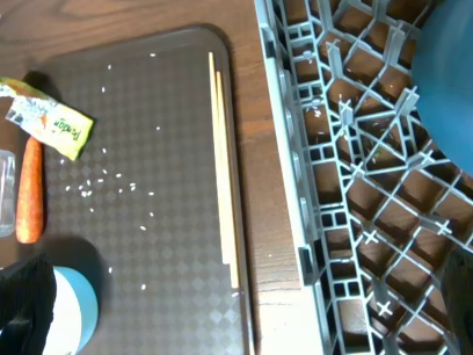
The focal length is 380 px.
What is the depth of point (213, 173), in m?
0.42
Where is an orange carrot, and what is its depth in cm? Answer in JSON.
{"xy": [29, 215], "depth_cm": 46.0}
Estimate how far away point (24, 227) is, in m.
0.46
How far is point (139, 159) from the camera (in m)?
0.45
